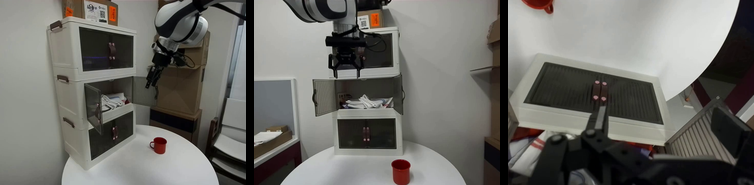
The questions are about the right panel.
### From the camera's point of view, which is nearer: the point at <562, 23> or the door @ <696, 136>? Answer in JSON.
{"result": "door @ <696, 136>"}

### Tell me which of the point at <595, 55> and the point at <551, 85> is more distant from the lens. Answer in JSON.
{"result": "point at <595, 55>"}

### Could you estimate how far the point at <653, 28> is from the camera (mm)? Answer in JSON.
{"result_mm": 618}

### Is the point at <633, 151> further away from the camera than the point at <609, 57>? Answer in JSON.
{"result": false}

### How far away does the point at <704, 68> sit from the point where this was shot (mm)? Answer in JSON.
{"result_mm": 717}

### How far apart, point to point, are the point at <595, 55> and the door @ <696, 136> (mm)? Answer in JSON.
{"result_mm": 430}

